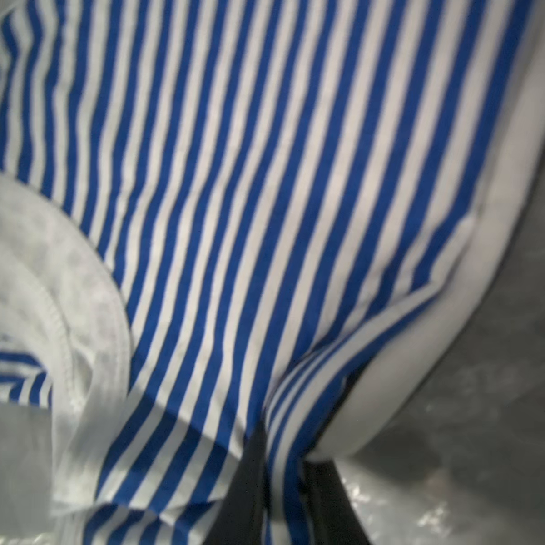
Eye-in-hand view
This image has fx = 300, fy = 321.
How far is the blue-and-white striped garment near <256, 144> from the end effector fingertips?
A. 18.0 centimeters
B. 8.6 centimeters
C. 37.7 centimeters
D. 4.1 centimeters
B. 8.6 centimeters
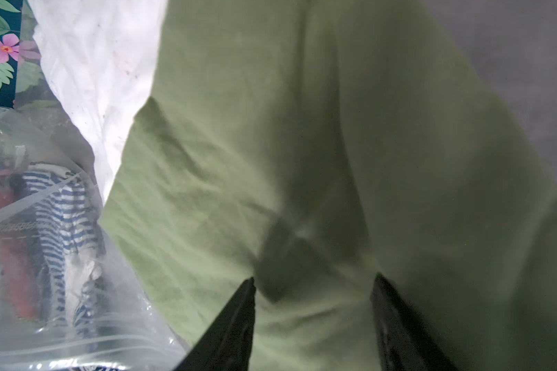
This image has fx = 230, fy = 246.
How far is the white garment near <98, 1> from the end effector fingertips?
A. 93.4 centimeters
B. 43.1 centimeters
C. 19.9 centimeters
C. 19.9 centimeters
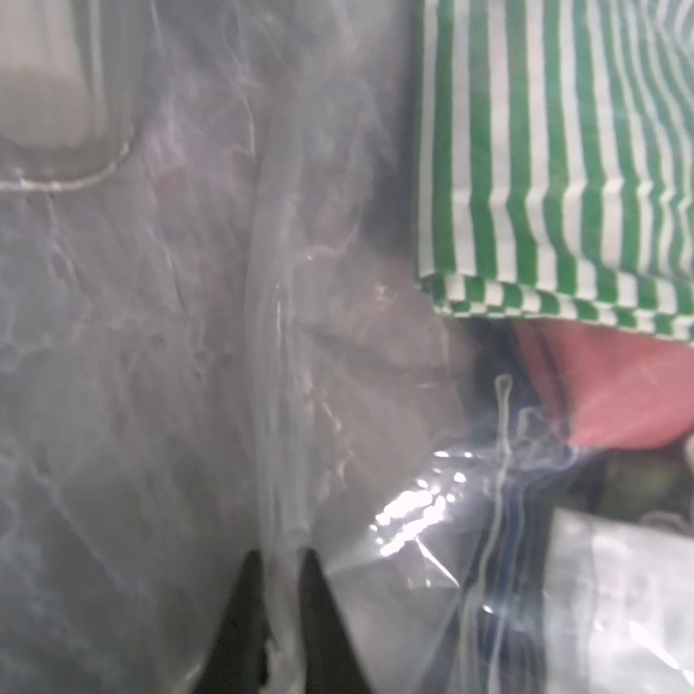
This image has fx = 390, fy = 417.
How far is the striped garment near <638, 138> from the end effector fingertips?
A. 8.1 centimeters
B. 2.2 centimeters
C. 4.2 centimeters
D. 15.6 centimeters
D. 15.6 centimeters
